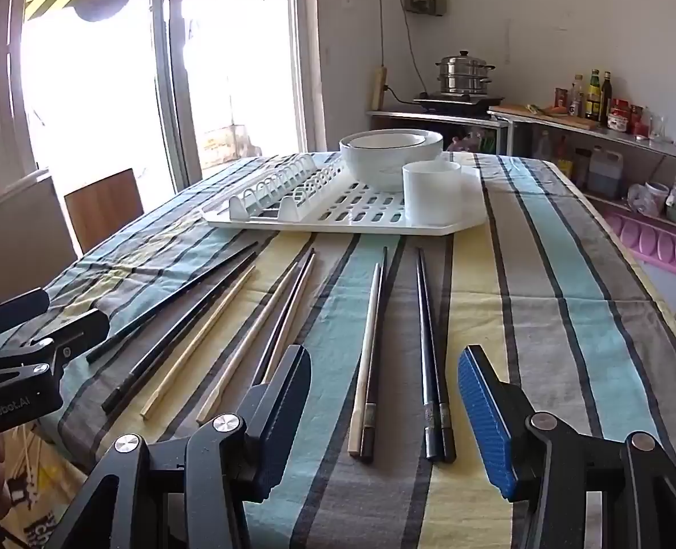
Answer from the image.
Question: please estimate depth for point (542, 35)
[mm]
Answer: Roughly 1224 millimeters.

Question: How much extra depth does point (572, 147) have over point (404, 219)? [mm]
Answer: Roughly 897 millimeters.

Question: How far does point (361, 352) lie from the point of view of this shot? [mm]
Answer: Roughly 247 millimeters.

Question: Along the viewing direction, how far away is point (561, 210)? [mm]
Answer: Roughly 418 millimeters.

